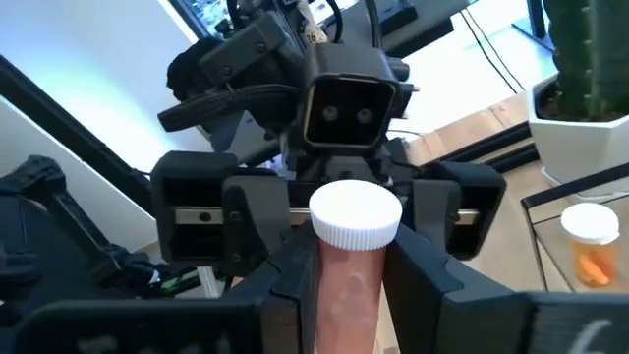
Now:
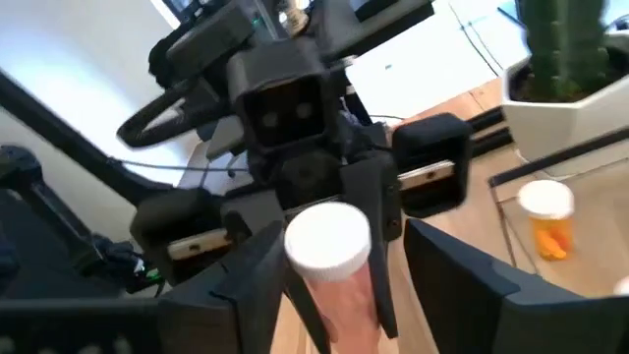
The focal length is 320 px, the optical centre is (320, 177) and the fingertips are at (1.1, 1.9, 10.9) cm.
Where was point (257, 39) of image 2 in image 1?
[287, 48]
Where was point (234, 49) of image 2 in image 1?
[266, 56]
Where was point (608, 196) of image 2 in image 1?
out of view
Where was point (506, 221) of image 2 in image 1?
[539, 243]
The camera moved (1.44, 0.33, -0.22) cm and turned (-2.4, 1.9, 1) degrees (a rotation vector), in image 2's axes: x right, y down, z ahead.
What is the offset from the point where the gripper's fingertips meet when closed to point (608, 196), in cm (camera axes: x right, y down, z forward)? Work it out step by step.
Same point in image 1: out of view, so can't triangulate
Depth by eye ≈ 23.8 cm
Right of the camera ≈ 21.7 cm
Down from the camera ≈ 1.4 cm
From the fingertips = (right, down, depth) - fingertips = (21.7, 1.4, 23.8) - (1.1, 1.9, 10.9) = (20.6, -0.5, 12.9) cm
Is that point where the fingertips would close? no
